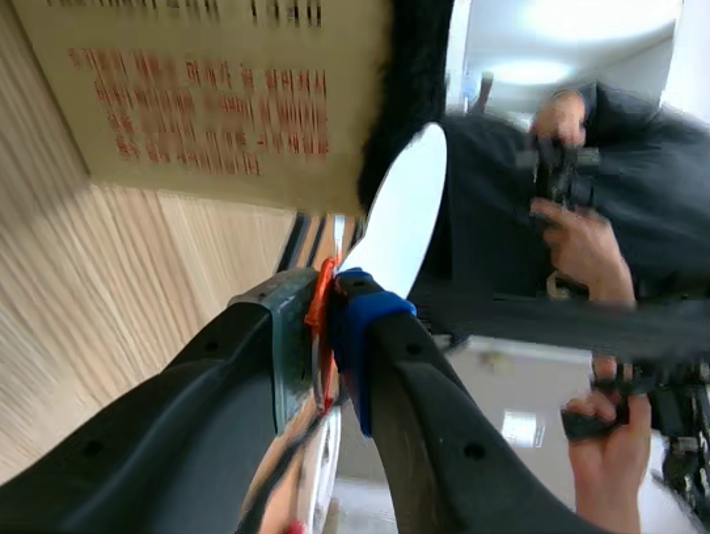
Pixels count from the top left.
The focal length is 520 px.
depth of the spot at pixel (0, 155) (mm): 146
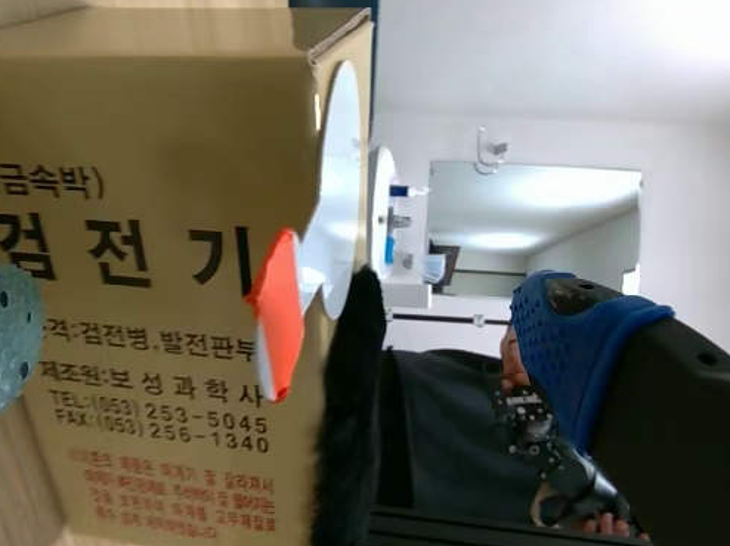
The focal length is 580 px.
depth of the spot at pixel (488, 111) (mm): 2718
